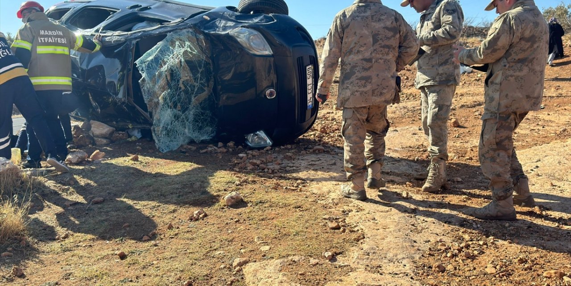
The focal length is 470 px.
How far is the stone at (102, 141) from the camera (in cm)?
612.1
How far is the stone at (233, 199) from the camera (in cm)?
375.4
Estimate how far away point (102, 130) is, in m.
6.203
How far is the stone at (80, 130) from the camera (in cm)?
651.2
